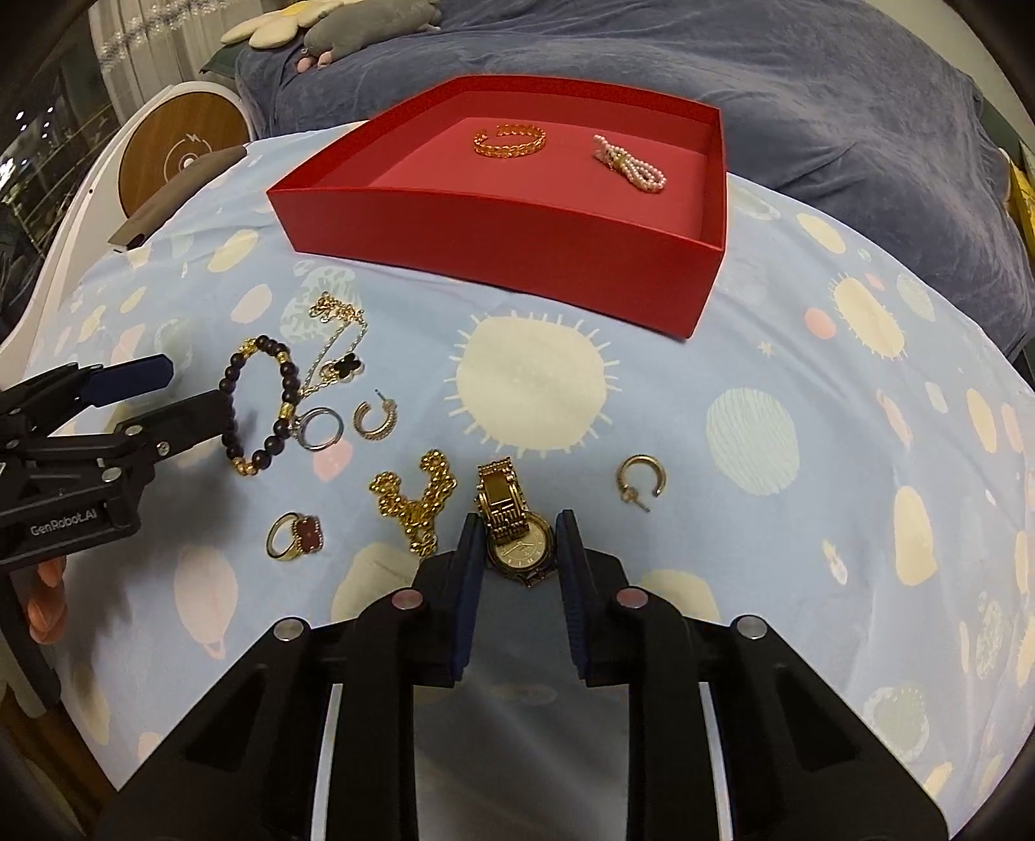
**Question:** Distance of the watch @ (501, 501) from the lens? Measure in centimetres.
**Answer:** approx. 12 cm

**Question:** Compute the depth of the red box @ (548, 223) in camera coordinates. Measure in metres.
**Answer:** approx. 0.14 m

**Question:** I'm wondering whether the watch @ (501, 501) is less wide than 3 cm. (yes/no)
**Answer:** yes

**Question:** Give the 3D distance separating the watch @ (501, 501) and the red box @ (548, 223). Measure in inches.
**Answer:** approx. 4 in

